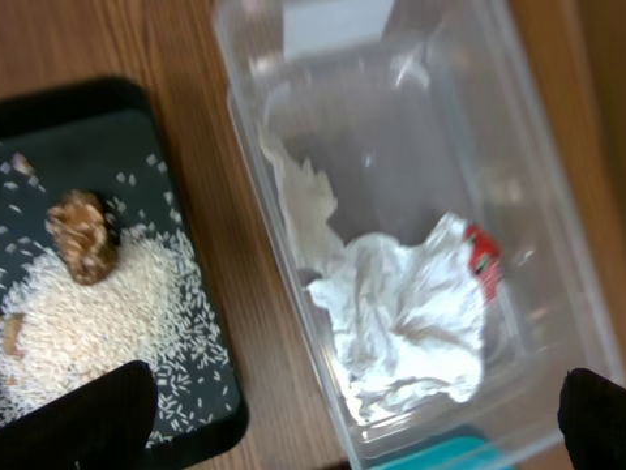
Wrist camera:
forward reach from the jaw tips to the red wrapper at (483, 255) (cm): 21.2
forward reach from the jaw tips to the brown food scrap at (82, 235) (cm): 19.5
forward reach from the jaw tips to the crumpled white napkin at (404, 313) (cm): 19.3
